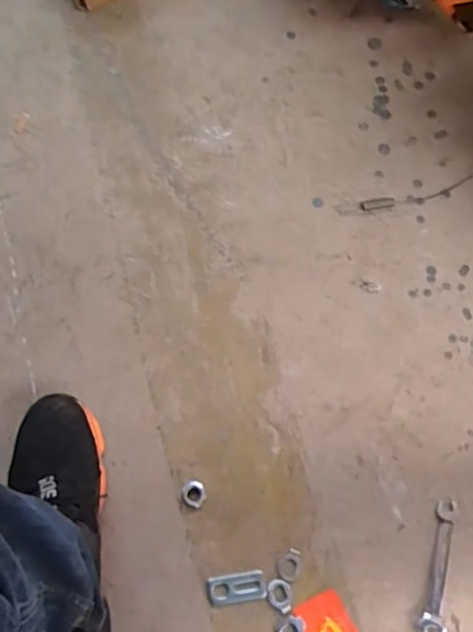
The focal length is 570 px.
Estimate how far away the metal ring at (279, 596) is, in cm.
59.2
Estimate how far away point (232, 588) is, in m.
0.592
